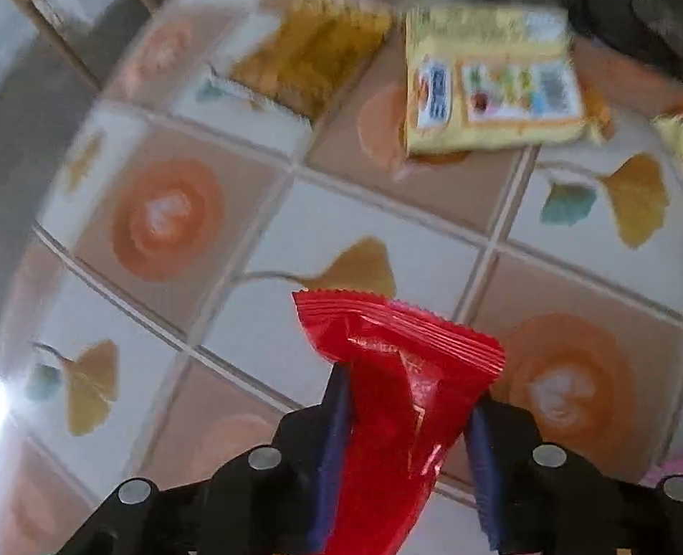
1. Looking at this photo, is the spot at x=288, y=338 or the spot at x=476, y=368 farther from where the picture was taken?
spot at x=288, y=338
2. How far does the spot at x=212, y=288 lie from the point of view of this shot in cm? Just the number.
19.6
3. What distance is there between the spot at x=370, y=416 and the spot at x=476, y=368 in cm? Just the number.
3.0
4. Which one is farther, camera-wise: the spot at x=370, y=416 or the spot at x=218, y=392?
spot at x=218, y=392
